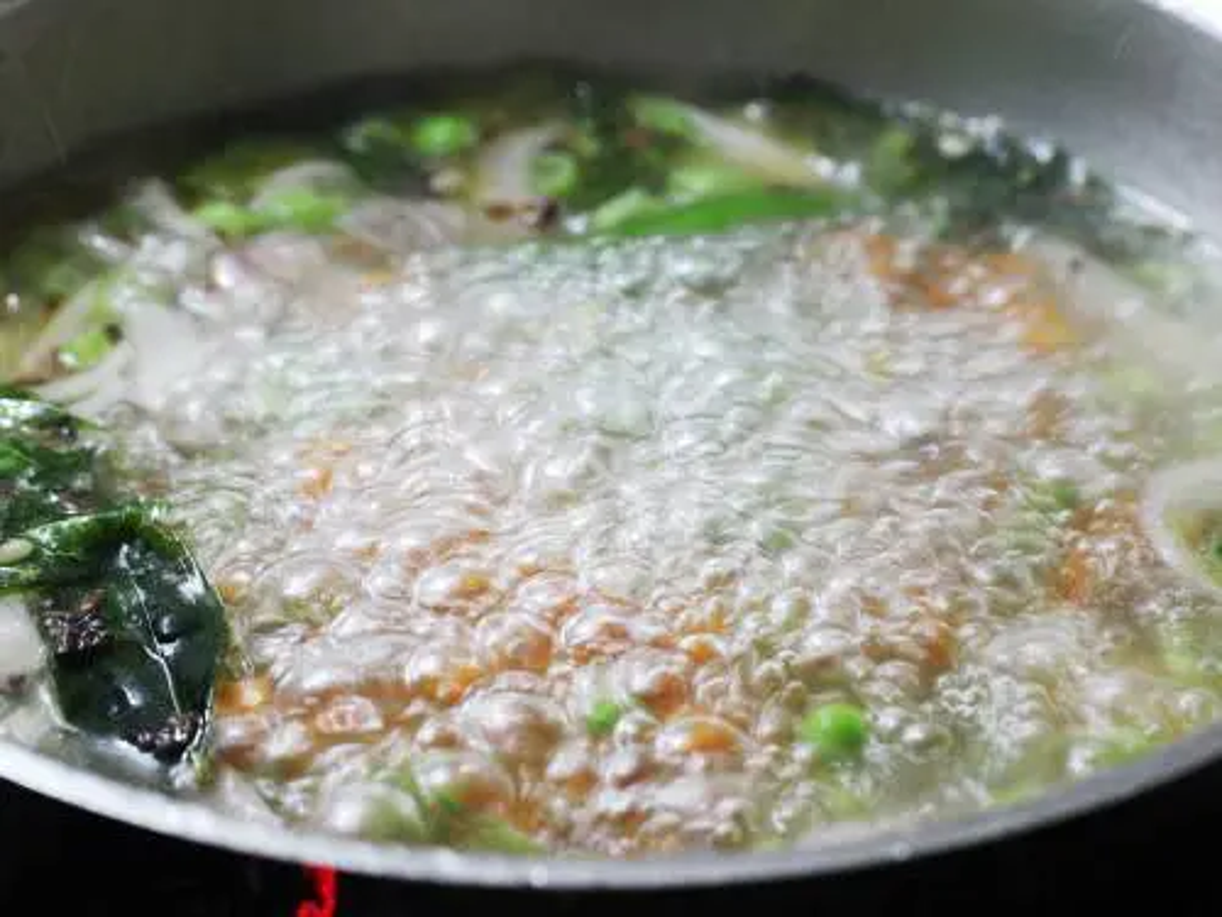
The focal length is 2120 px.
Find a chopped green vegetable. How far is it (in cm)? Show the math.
Position in the image: (731, 213)
Opposite edges: (597, 228), (854, 199)
Span in the image = sqrt((854 - 597)**2 + (228 - 199)**2) = 259 px
Real span ~ 4.0 cm
Depth = focal length * real span / span in the image = 2120 * 4.0 / 259 = 32.7 cm
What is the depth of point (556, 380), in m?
0.292
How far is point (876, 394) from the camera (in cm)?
29.1
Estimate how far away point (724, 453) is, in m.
0.281
